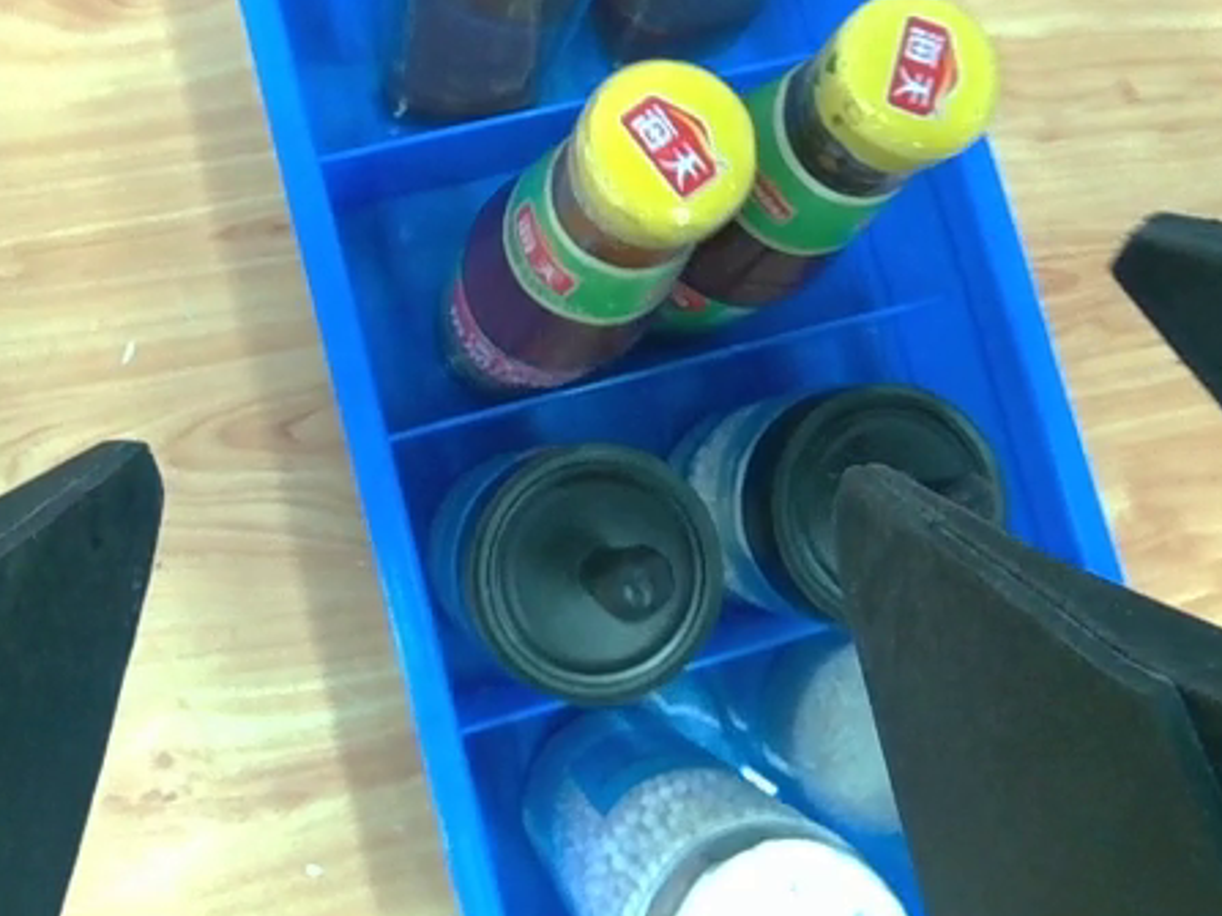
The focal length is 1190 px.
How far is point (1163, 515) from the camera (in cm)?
41.9
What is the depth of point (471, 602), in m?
0.275
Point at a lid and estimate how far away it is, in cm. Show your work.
Pixel: (591, 575)
Opposite edges: (463, 575), (720, 575)
Apparent span = 720 - 463 = 257 px
Physical span: about 6.1 cm
Distance = focal length * physical span / apparent span = 1190 * 6.1 / 257 = 28.2 cm
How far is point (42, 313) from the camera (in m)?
0.384
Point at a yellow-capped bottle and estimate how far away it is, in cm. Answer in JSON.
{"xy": [881, 105], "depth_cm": 21.5}
